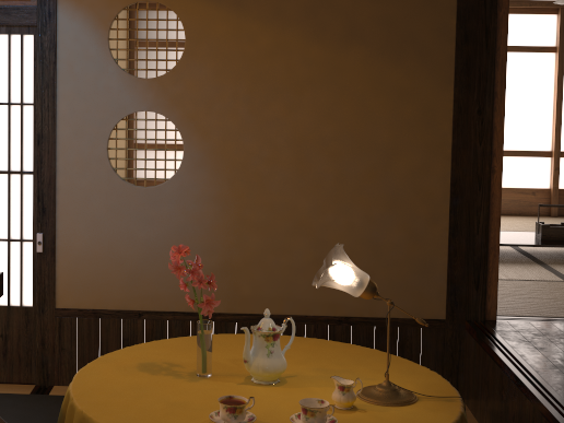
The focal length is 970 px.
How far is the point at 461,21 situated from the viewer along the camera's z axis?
5.21m

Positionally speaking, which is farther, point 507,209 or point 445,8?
point 507,209

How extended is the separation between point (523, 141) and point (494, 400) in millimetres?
9465

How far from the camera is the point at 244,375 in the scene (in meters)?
3.44

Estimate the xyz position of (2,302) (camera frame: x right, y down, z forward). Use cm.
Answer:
(-207, 68, 708)

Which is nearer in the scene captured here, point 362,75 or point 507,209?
point 362,75

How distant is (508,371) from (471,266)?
917mm

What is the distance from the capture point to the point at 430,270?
5394mm

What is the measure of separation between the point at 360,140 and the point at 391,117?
0.68 ft

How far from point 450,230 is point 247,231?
109cm

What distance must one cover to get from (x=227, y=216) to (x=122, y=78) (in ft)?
3.12

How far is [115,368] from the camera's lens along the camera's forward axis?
11.3ft

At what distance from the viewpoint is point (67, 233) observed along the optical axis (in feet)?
17.3

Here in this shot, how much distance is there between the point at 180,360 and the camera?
3589 mm

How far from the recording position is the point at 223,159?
17.3 feet

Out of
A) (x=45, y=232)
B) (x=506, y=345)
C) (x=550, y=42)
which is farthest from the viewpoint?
(x=550, y=42)

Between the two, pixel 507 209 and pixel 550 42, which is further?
pixel 550 42

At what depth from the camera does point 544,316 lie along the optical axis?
5.59 m

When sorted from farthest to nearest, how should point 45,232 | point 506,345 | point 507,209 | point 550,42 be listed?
point 550,42, point 507,209, point 45,232, point 506,345

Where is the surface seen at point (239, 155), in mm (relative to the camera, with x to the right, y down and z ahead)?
(-229, -303, 5263)

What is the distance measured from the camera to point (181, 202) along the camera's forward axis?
5.29 m

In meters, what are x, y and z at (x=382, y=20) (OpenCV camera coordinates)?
(0.53, -1.02, 5.20)

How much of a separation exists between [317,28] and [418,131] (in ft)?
2.53
